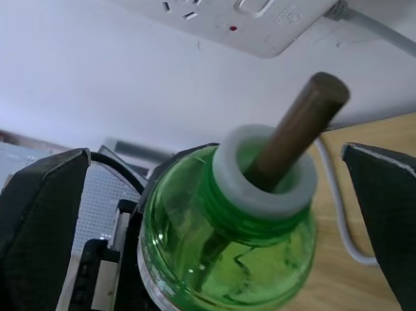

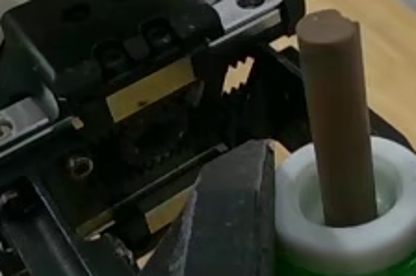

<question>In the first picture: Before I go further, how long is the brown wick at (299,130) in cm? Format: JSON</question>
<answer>{"answer_cm": 2.7}</answer>
